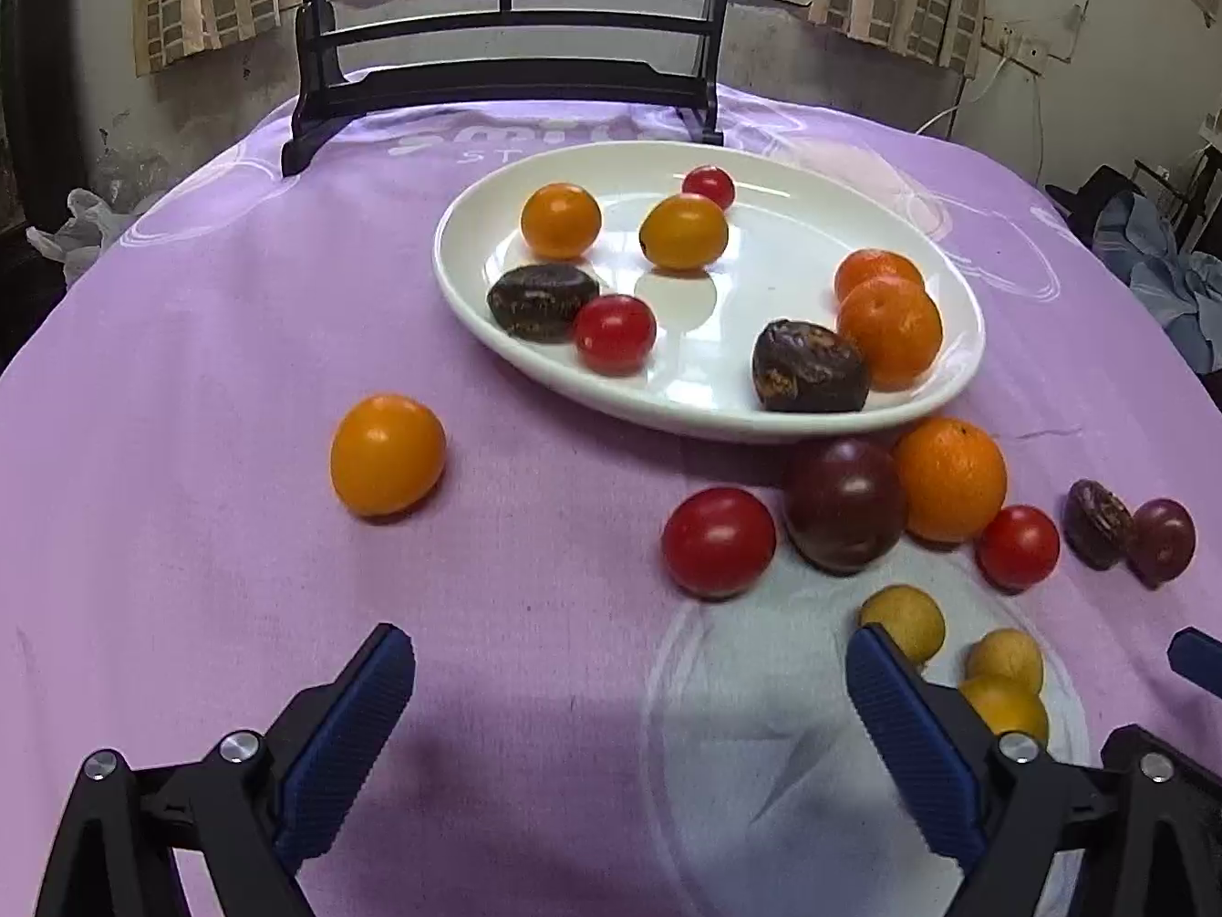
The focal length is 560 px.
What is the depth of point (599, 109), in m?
0.423
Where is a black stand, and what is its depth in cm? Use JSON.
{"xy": [501, 61], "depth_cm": 36.6}
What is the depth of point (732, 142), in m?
0.406
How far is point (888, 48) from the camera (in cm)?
64.9
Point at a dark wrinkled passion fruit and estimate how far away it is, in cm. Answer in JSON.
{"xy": [808, 369], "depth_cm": 18.2}
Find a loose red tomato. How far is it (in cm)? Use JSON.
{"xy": [717, 542], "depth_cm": 14.8}
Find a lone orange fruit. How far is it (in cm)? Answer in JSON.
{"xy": [388, 455], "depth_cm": 15.2}
